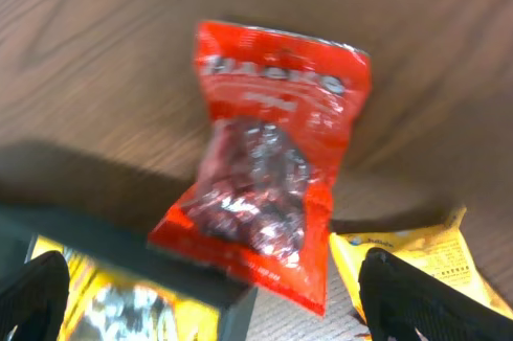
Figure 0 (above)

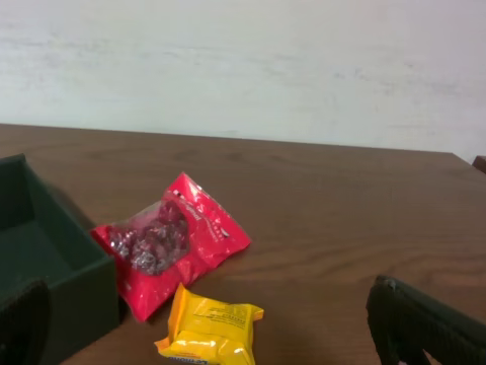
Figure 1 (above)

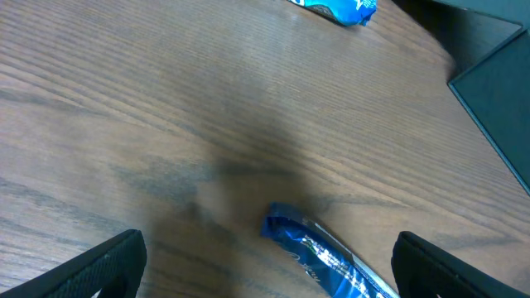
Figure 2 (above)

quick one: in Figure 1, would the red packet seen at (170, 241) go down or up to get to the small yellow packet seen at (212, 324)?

down

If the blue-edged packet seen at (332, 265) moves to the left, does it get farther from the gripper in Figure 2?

No

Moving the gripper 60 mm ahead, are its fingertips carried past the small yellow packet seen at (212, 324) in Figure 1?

No

